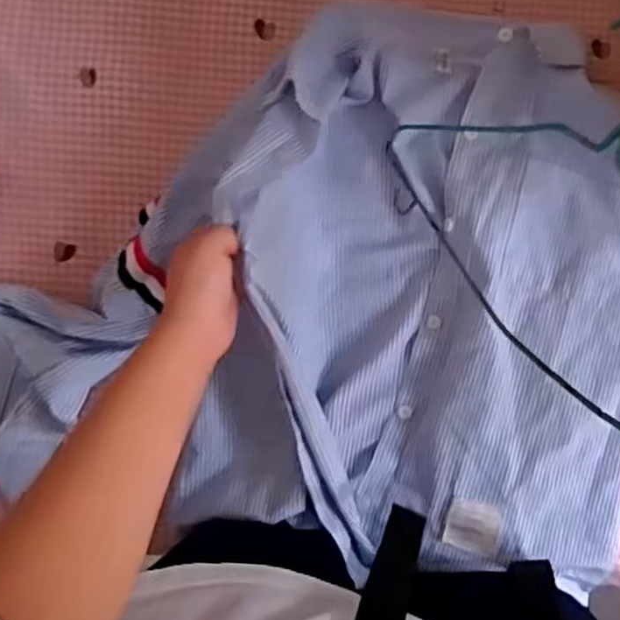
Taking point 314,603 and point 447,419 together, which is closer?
point 314,603

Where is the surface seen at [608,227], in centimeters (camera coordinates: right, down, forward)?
(27.5, -7.6, 58.6)

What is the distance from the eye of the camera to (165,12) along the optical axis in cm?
65.7

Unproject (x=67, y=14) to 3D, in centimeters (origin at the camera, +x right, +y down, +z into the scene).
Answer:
(-21.0, -27.6, 67.4)

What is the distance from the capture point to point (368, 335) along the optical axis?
65.4cm

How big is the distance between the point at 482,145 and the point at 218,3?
0.28m

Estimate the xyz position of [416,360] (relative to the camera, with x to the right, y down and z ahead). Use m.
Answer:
(0.104, 0.043, 0.644)

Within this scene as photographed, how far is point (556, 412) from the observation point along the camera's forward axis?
0.60m

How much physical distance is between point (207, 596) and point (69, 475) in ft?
0.45

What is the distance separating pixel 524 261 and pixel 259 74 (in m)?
0.29

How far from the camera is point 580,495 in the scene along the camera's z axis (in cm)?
61.3

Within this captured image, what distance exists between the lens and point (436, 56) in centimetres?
59.0

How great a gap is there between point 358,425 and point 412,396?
5.5cm

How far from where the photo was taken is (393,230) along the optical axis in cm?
63.7

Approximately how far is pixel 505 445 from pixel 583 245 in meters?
0.19

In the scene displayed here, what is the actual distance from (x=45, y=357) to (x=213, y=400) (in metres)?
0.14

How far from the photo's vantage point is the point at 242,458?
679 millimetres

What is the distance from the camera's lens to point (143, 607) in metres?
0.50

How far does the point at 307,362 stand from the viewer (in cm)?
66.0
